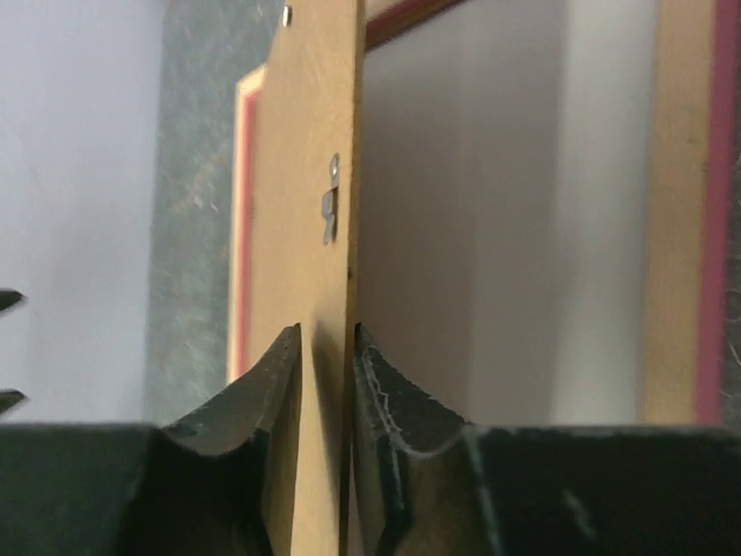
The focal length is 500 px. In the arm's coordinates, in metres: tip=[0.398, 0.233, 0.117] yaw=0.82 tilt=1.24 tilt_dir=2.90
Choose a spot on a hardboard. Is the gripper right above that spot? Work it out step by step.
Hardboard: pixel (695, 23)
Where the gripper would land: (530, 332)
Offset right in the image ≈ 0.067 m
Offset up in the image ≈ 0.100 m
Image right, in the arm's axes = (cos(yaw), sin(yaw)) = (cos(0.82), sin(0.82)) = (0.682, 0.731)
Image up, in the arm's axes = (-sin(yaw), cos(yaw)) = (-0.731, 0.682)
Move = offset right * image right + offset up * image up = 0.067 * (0.682, 0.731) + 0.100 * (-0.731, 0.682) = (-0.027, 0.117) m
New position = tip + move = (0.398, 0.233) + (-0.027, 0.117) = (0.371, 0.350) m
Length of the move = sqrt((-0.027)^2 + 0.117^2) = 0.120 m
Lined up (within 0.02 m)? 0.120 >= 0.02, so no
